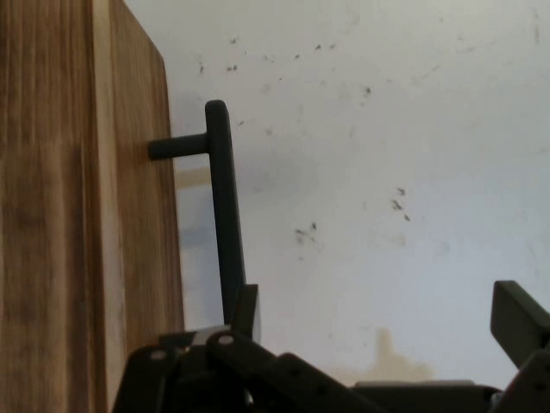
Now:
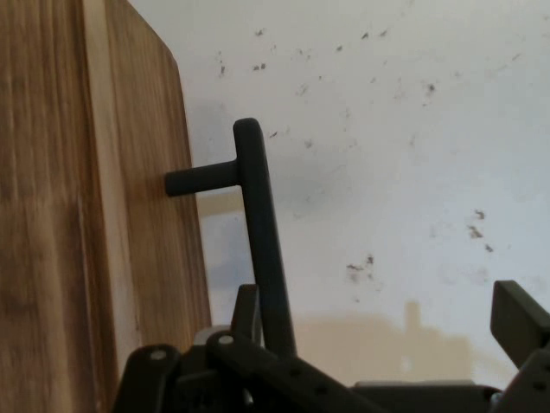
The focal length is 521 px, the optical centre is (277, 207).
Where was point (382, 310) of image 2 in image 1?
[321, 266]
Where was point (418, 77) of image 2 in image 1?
[358, 82]
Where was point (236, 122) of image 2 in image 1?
[207, 102]
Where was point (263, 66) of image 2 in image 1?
[235, 67]
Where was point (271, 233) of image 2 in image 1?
[231, 189]
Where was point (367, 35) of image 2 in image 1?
[319, 46]
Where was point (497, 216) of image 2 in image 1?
[415, 193]
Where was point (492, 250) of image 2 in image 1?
[410, 219]
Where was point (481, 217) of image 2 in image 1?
[402, 194]
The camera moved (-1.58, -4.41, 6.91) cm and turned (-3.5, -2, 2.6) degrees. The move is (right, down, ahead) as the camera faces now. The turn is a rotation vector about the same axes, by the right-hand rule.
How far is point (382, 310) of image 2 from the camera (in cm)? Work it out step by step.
Same point in image 1: (321, 266)
Lens distortion: small
Corrected for the turn = (321, 266) rotated by (3.5, 2, -2.6) degrees = (341, 232)
Shift in y = 232 − 310 = -78 px
Pixels from centre = 232 − 207 = 25 px
Depth = (focal length × move down − pixels from centre × move ahead) ÷ shift = (521 × (-4.41) − 25 × 6.91) ÷ (-78) = (-2297.61 − 172.75) ÷ (-78) = -2470.36 ÷ (-78) = 31.7 cm
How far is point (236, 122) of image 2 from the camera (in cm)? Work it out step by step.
Same point in image 1: (207, 102)
Lens distortion: small
Corrected for the turn = (207, 102) rotated by (3.5, 2, -2.6) degrees = (219, 72)
Shift in y = 72 − 122 = -50 px
Pixels from centre = 72 − 207 = -135 px
Depth = (focal length × move down − pixels from centre × move ahead) ÷ shift = (521 × (-4.41) − (-135) × 6.91) ÷ (-50) = (-2297.61 − (-932.85)) ÷ (-50) = -1364.76 ÷ (-50) = 27.3 cm
